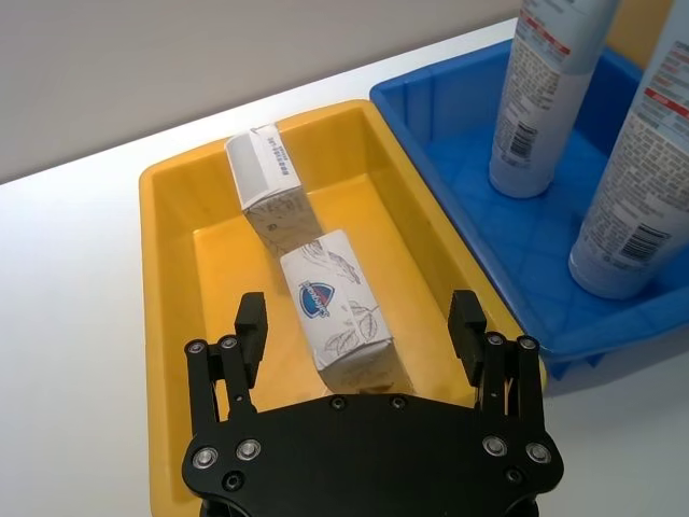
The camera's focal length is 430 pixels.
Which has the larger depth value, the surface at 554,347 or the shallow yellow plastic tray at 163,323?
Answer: the shallow yellow plastic tray at 163,323
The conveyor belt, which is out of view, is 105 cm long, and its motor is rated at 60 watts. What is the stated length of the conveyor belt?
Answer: 105 cm.
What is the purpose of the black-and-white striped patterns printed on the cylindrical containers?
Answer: They are barcodes, which are normally scanned to identify a product.
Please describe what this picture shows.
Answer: A black two-fingered gripper is positioned over a yellow tray holding two small white boxes, beside a blue tray containing two spray-can-like cylinders, all on a white surface.
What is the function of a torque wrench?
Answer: A torque wrench is used to tighten a fastener to a specified torque.
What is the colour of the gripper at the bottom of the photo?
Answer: Black.
